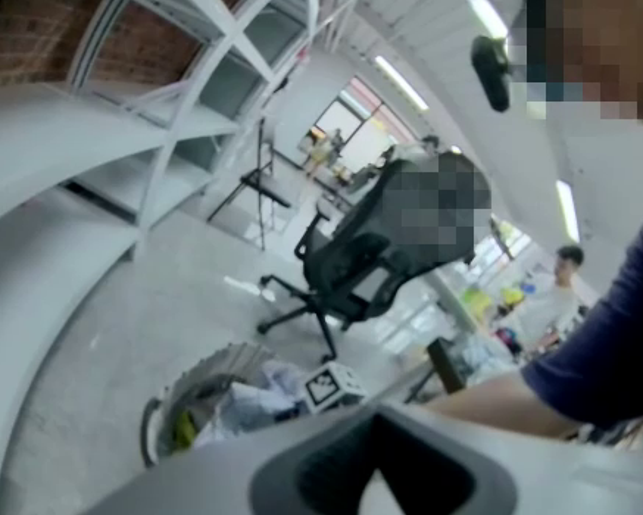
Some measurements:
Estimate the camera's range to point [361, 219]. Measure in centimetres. About 81.9 centimetres.
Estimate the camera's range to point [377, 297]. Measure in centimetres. About 91.7 centimetres.
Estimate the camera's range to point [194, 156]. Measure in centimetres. About 163.2 centimetres.
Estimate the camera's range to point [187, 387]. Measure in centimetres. About 42.5 centimetres.
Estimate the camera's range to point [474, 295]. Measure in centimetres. About 79.8 centimetres.
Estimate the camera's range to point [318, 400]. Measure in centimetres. About 29.4 centimetres.
